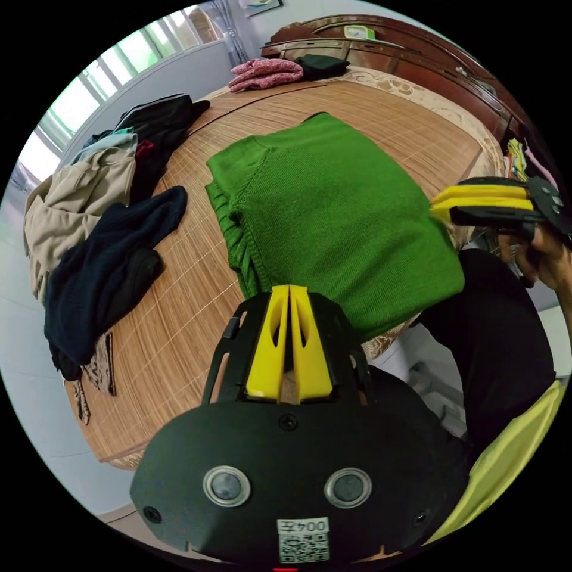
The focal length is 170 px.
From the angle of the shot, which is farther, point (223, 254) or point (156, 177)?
point (156, 177)

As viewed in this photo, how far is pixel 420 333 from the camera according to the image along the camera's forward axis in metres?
0.85

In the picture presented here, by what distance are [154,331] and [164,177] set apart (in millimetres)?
550

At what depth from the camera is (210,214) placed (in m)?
0.32

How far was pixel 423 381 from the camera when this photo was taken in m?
0.70

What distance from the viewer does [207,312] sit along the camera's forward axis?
0.26 metres

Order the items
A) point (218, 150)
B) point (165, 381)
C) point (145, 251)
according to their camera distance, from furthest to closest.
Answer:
1. point (218, 150)
2. point (145, 251)
3. point (165, 381)

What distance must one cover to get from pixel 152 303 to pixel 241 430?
372mm

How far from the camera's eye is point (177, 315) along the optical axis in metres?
0.27

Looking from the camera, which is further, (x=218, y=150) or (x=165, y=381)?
(x=218, y=150)

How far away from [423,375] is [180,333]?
118.5 cm

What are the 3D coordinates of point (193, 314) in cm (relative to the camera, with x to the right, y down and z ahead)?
(-16.3, 3.9, 26.6)

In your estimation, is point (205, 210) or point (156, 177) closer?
point (205, 210)

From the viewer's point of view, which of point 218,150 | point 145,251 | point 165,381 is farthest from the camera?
point 218,150

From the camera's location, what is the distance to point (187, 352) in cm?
25.1

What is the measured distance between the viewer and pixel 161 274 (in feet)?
1.01

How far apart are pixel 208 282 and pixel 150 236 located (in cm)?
24.0

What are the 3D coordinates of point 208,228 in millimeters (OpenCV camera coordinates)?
(-163, -131, 313)

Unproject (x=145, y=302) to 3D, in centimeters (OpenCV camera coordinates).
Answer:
(-31.8, 2.3, 29.8)

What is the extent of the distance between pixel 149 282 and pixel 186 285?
0.368ft

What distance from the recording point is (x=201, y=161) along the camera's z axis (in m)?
0.40

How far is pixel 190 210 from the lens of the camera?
1.120ft

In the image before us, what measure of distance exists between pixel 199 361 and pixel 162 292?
16.8cm
